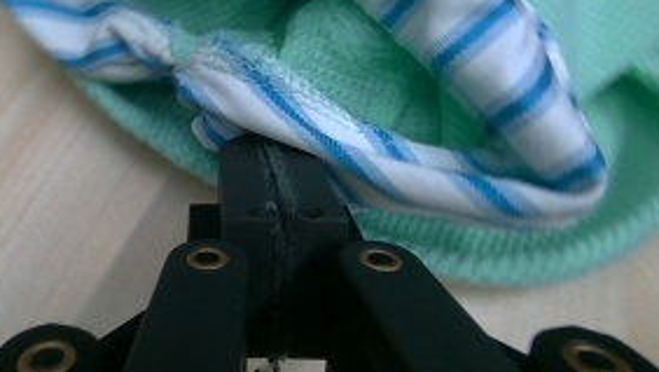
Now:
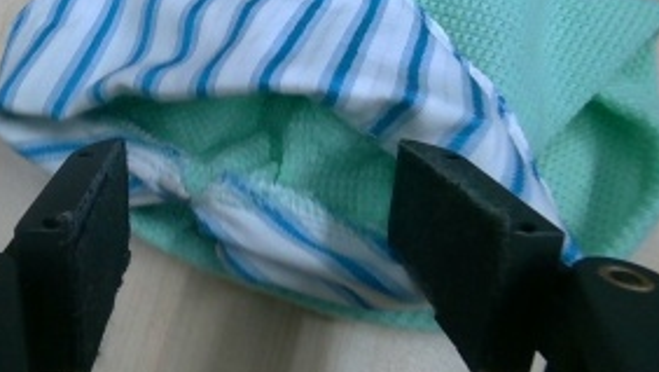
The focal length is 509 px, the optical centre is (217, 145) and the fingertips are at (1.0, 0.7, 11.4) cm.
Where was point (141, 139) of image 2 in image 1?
[136, 7]
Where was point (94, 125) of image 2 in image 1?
out of view
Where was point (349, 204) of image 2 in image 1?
[353, 103]
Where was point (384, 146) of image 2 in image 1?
[400, 36]
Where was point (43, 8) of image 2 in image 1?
out of view
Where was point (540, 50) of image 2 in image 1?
out of view
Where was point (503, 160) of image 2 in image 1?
[529, 58]
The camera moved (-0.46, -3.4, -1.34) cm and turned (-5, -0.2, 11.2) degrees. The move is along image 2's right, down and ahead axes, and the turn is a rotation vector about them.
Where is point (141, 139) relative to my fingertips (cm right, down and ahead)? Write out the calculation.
In image 1: (136, 7)
Lens distortion: small
Corrected for the turn = (136, 7) rotated by (5, 0.2, -11.2) degrees = (105, -23)
Shift in y = -23 − 139 = -162 px
Pixels from centre = -23 − 145 = -168 px
Depth = (focal length × move down − pixels from centre × move ahead) ÷ shift = (509 × (-3.4) − (-168) × (-1.34)) ÷ (-162) = (-1730.6 − 225.12) ÷ (-162) = -1955.72 ÷ (-162) = 12.1 cm
Right of the camera = (x − centre x) × depth ÷ focal length = (141 − 217) × 12.1 ÷ 509 = -1.8 cm
Down from the camera = (y − centre y) × depth ÷ focal length = (139 − 145) × 12.1 ÷ 509 = -0.1 cm
From the fingertips = (right, down, depth) − fingertips = (-1.8, -0.1, 12.1) − (1.0, 0.7, 11.4) = (-2.8, -0.8, 0.7) cm
If I closed now, would that point be between the fingertips? maybe
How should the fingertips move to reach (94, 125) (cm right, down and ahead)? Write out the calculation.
In image 1: out of view, so can't triangulate
Depth ≈ 11.8 cm
Right of the camera = (x − centre x) × depth ÷ focal length = (94 − 217) × 11.8 ÷ 509 = -2.9 cm
Down from the camera = (y − centre y) × depth ÷ focal length = (125 − 145) × 11.8 ÷ 509 = -0.5 cm
From the fingertips = (right, down, depth) − fingertips = (-2.9, -0.5, 11.8) − (1.0, 0.7, 11.4) = (-3.9, -1.2, 0.4) cm
If I closed now, would that point be between the fingertips? maybe
